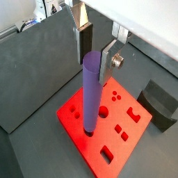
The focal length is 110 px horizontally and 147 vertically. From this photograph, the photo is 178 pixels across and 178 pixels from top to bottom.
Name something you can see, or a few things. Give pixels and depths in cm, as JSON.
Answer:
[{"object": "long purple cylinder peg", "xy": [90, 97], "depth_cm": 18.0}, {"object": "red block", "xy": [132, 139], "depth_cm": 32.6}]

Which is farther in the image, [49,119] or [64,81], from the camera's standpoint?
[64,81]

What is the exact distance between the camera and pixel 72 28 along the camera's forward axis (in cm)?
47.1

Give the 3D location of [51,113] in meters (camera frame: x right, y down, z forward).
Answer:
(-0.135, 0.069, 0.418)

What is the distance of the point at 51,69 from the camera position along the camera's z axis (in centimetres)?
44.0

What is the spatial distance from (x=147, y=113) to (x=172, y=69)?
26.6 cm

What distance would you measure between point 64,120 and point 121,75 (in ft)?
0.992

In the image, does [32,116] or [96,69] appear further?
[32,116]

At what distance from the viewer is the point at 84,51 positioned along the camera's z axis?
0.156 metres

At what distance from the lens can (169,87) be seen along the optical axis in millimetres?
471

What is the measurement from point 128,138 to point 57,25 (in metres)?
0.410

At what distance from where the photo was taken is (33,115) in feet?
1.363

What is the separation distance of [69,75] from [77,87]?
57 mm

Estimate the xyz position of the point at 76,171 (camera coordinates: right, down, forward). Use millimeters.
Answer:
(-33, 188, 331)

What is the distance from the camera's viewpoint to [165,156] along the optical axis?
350mm

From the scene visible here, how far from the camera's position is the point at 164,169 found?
13.14 inches

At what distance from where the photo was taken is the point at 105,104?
378mm

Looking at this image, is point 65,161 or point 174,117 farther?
point 174,117
